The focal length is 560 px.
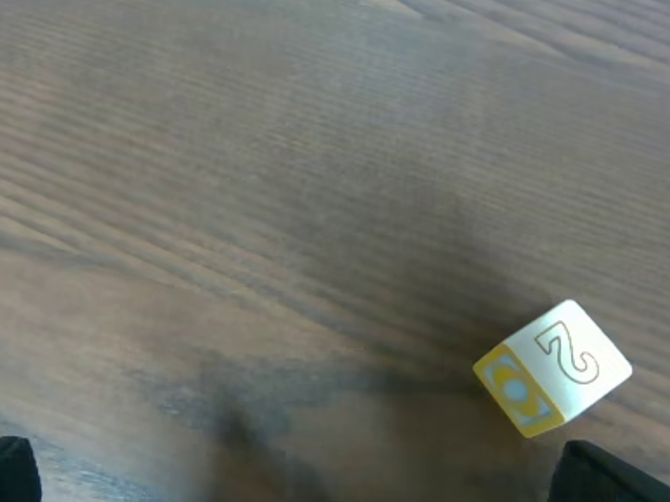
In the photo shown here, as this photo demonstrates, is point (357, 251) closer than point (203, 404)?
No

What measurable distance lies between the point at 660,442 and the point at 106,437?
19.0 centimetres

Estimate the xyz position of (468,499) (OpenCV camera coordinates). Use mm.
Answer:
(43, 81, 185)

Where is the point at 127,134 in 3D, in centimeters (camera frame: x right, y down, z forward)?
(-9.0, -5.0, 23.7)

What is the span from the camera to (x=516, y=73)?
28.2 cm

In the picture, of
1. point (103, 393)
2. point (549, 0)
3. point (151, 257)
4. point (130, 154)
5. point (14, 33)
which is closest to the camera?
point (103, 393)

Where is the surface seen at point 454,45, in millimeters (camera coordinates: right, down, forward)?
(58, -101, 286)

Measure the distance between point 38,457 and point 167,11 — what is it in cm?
21.3

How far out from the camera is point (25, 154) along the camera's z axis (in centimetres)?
22.6

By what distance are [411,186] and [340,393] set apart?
0.311 ft

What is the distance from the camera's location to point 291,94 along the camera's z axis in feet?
0.847

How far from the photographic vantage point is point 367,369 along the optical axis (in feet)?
0.660

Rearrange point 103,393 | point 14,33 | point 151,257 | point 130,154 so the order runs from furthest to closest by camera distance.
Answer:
point 14,33, point 130,154, point 151,257, point 103,393

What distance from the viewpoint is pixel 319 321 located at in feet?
0.680

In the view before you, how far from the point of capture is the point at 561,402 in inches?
6.76

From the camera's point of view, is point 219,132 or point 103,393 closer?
point 103,393

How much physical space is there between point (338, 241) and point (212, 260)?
50 mm

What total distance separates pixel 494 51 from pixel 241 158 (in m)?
0.141

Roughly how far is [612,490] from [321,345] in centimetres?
13.0

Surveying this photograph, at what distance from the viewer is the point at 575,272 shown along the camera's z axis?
0.758 feet

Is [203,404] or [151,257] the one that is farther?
[151,257]

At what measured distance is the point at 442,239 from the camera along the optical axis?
0.231m

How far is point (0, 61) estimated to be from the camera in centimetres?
24.8
